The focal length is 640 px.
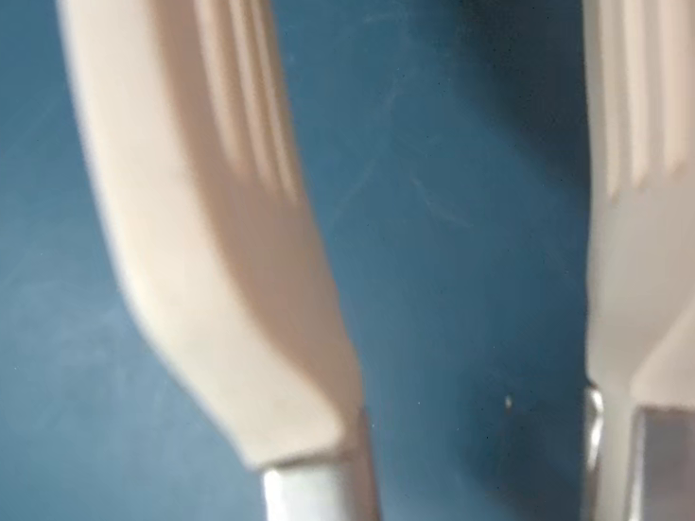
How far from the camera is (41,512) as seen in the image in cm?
14.3

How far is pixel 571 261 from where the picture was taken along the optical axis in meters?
0.116

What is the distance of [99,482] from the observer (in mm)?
139

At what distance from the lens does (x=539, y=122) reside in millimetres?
113

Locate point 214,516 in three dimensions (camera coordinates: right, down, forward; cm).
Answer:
(-2.4, 4.6, 13.6)

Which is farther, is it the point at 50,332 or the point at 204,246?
the point at 50,332

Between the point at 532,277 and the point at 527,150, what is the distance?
0.074ft

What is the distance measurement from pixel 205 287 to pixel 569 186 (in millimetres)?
81

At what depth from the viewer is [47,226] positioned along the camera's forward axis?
0.439 ft

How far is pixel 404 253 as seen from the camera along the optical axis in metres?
0.122

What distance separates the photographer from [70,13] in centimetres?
5.4

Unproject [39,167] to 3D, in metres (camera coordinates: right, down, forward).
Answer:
(-0.054, -0.016, 0.133)

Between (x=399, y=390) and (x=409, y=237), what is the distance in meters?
0.028

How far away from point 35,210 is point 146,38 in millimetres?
91

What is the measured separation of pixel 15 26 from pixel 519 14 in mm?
91

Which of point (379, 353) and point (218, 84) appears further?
point (379, 353)

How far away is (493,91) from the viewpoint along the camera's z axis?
114 millimetres

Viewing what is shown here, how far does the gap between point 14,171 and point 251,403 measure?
95 millimetres

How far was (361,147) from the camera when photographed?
0.395 ft

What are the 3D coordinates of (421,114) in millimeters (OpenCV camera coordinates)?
(14, -26, 118)

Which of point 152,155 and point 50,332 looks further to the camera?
point 50,332
